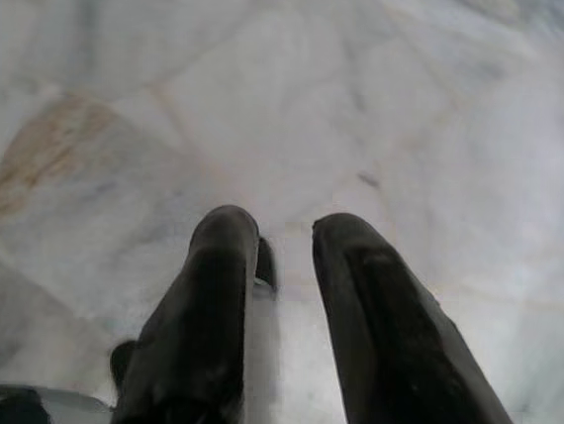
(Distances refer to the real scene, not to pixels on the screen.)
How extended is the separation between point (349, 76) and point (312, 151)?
0.135 metres

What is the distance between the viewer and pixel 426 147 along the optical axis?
642 mm

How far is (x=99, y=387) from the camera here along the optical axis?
2.176ft

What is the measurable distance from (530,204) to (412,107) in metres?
0.240

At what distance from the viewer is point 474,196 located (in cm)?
64.2

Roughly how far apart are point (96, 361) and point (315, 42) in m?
0.637

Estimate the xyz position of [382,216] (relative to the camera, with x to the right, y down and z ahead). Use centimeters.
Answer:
(15.9, 0.7, 64.5)

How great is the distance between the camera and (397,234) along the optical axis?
0.645 m

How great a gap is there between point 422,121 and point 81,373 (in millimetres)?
695

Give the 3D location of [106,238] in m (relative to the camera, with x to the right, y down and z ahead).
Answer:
(-0.292, 0.043, 0.657)

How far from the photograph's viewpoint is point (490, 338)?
64.5 centimetres

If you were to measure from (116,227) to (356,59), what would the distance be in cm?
47.9

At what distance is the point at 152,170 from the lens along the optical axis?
0.653 metres

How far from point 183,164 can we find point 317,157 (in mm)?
218

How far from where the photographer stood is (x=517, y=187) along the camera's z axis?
0.640m

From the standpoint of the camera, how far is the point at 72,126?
671 mm

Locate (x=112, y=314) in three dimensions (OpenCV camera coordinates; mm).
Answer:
(-282, 169, 659)

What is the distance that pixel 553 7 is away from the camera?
0.635m
